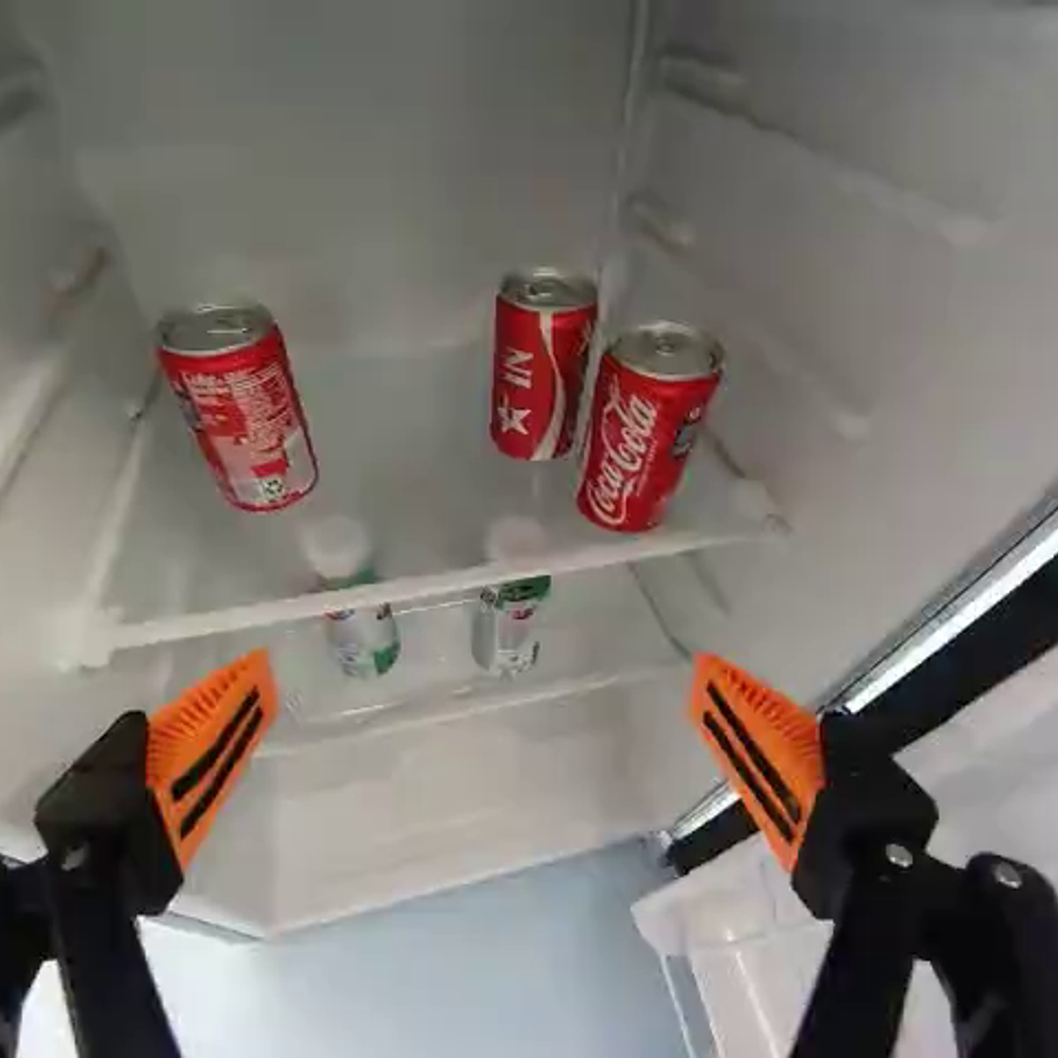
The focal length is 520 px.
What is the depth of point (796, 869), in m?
0.121
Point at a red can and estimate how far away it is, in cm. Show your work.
Pixel: (239, 415)
Opposite edges: (207, 307), (274, 510)
Span in the image = √((274 - 207)² + (510 - 307)²) = 214 px
Real span ≈ 11.0 cm
Distance = focal length · real span / span in the image = 520 · 11.0 / 214 = 26.7 cm
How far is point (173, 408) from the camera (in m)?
0.406
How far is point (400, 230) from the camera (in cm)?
39.7
